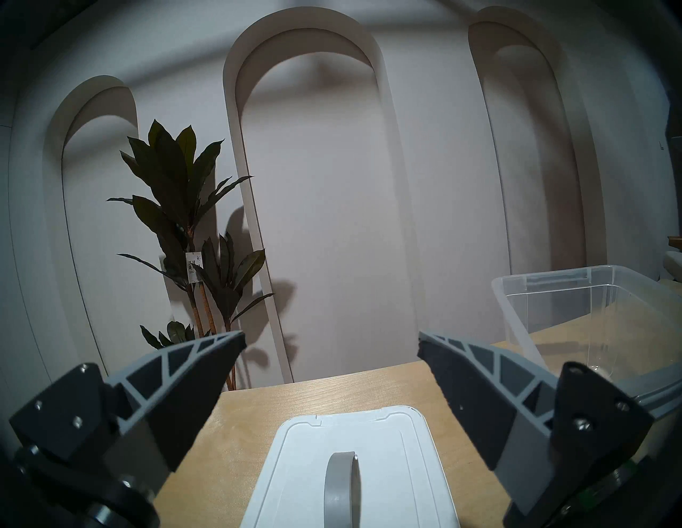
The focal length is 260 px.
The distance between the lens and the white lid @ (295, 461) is 30cm.
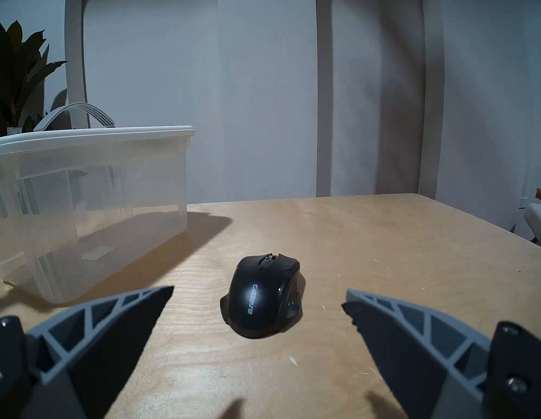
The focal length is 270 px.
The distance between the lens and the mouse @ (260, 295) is 22cm.
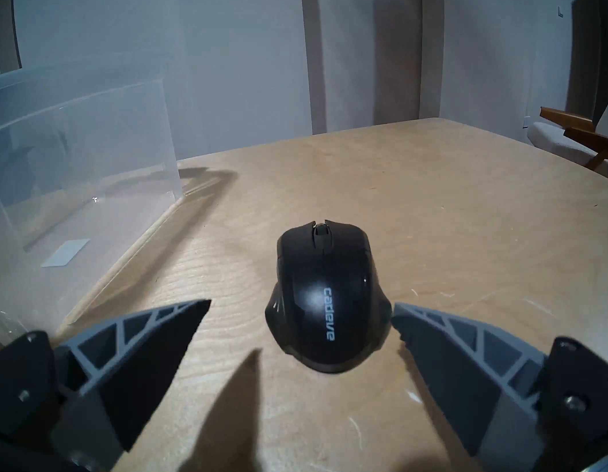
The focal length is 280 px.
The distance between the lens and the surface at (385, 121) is 172cm.
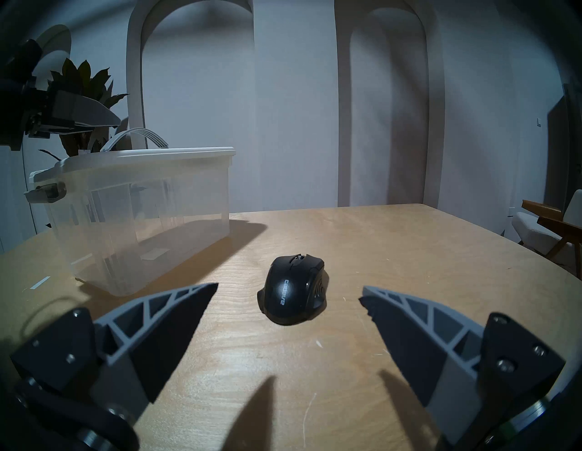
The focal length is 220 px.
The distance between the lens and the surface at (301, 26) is 119cm.
